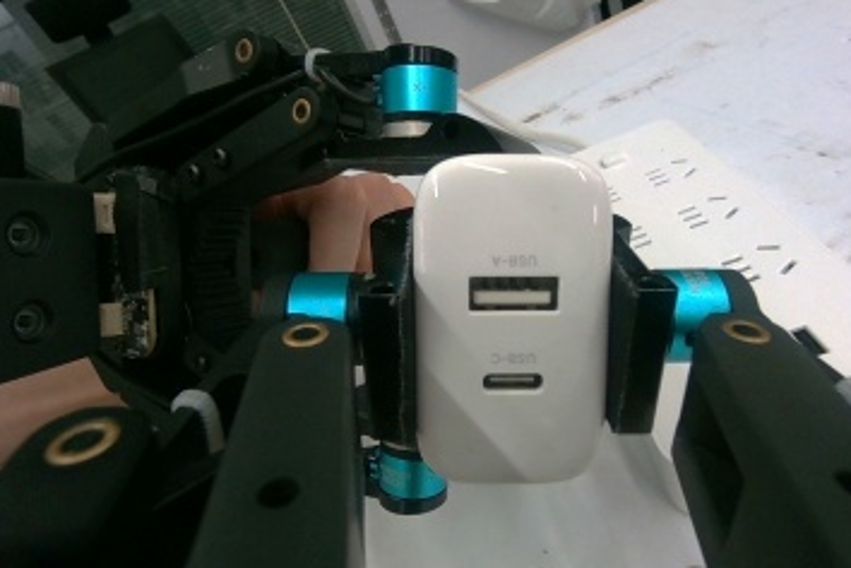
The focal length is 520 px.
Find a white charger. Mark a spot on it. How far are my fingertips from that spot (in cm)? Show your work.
Where the fingertips would meet: at (495, 308), depth ≈ 11.2 cm
White charger: at (513, 215), depth ≈ 8.6 cm
Forward = object depth - fingertip depth = 8.6 - 11.2 = -2.6 cm
Right of the fingertips ≈ 0.1 cm
Down from the fingertips ≈ -1.7 cm
Total distance = sqrt(forward^2 + right^2 + down^2) = sqrt((-2.6)^2 + 0.1^2 + (-1.7)^2) = 3.1 cm
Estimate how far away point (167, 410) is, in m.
0.129
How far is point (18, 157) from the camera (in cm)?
11.8
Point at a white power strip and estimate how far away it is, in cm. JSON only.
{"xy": [700, 215], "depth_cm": 23.2}
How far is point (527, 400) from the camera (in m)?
0.090
